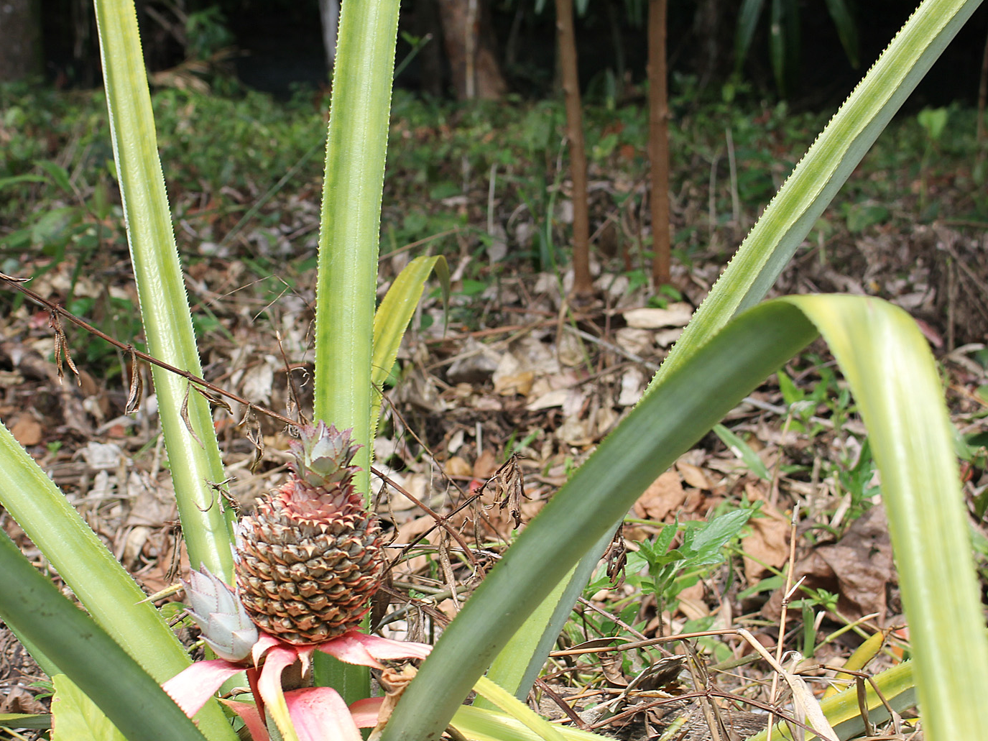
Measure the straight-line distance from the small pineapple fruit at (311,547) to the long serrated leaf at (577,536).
0.218 metres
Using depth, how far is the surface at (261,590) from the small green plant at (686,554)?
0.388 metres
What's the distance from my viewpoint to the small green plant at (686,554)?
0.915 metres
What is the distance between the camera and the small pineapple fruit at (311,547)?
0.680 metres
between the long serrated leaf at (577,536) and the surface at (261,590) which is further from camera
the surface at (261,590)
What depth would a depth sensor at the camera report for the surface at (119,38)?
0.872 metres
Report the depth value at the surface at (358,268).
0.800 metres
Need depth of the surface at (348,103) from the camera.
0.807 metres
